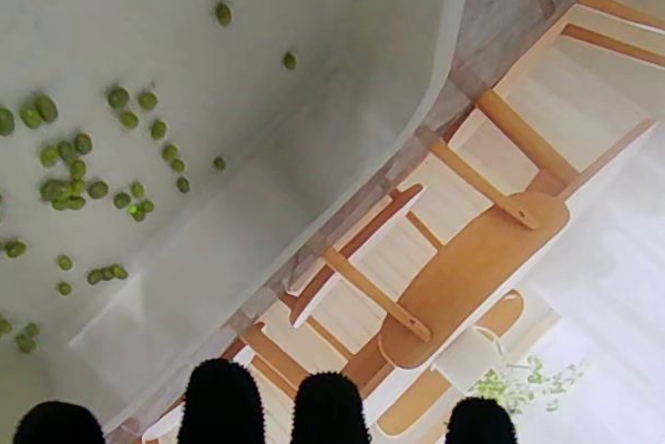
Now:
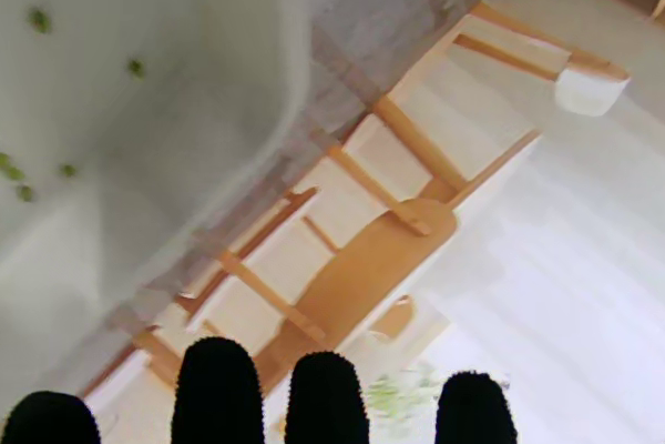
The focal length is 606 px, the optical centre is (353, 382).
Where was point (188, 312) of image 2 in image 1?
[294, 309]
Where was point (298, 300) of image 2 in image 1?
[401, 297]
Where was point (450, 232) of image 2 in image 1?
[560, 225]
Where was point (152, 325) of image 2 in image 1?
[259, 322]
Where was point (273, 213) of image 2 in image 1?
[377, 211]
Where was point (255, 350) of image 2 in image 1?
[357, 347]
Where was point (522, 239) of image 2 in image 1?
[637, 230]
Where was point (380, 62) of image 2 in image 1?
[489, 56]
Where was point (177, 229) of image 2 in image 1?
[317, 218]
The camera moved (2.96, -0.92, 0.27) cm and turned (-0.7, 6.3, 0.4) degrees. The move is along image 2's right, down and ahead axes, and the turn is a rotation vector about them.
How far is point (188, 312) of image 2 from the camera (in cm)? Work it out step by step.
In image 1: (294, 309)
Lens distortion: small
With the camera's turn undone = (294, 309) rotated by (0.7, -6.3, -0.4) degrees = (225, 301)
Shift in x = 225 - 188 = 37 px
Pixels from centre = 225 - 353 = -128 px
Depth = (focal length * move right - pixels from centre * move ahead) / shift = (606 * 2.96 - (-128) * 0.27) / 37 = (1793.76 - (-34.56)) / 37 = 1828.32 / 37 = 49.4 cm
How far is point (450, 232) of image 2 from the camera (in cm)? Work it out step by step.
In image 1: (560, 225)
Lens distortion: small
With the camera's turn undone = (560, 225) rotated by (0.7, -6.3, -0.4) degrees = (487, 221)
Shift in x = 487 - 450 = 37 px
Pixels from centre = 487 - 353 = 134 px
Depth = (focal length * move right - pixels from centre * move ahead) / shift = (606 * 2.96 - 134 * 0.27) / 37 = (1793.76 - 36.18) / 37 = 1757.58 / 37 = 47.5 cm
